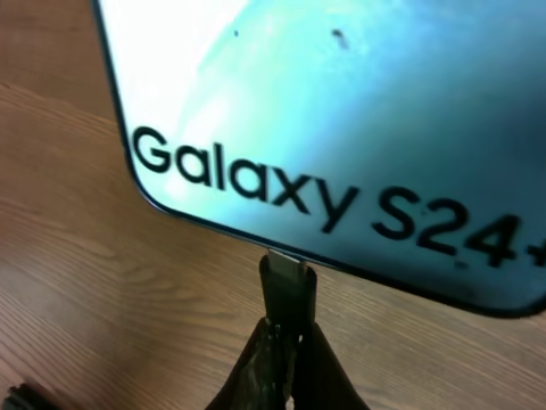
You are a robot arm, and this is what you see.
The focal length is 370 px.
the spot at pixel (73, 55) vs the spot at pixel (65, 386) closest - the spot at pixel (65, 386)
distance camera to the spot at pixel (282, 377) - 2.6in
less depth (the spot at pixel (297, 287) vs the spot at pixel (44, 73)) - the spot at pixel (297, 287)
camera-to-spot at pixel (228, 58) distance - 2.1in
